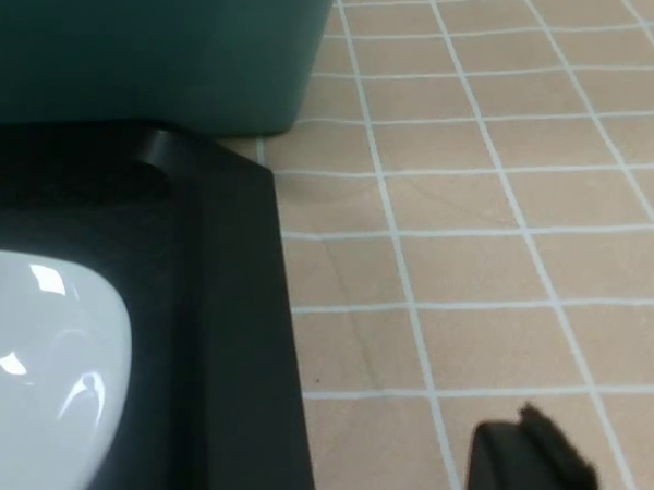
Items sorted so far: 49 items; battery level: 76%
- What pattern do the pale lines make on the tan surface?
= The pale lines form a grid, like the grout between square tiles.
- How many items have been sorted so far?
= 49 items
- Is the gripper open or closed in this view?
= It's not possible to tell, because only a dark tip at the bottom edge is in view.
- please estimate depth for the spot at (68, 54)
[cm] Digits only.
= 36
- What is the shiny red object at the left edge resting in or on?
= The shiny object at the left edge is white, not red, and it sits in or on something black.
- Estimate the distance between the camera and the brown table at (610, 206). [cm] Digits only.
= 38
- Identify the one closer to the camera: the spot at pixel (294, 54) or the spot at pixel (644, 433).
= spot at pixel (644, 433)
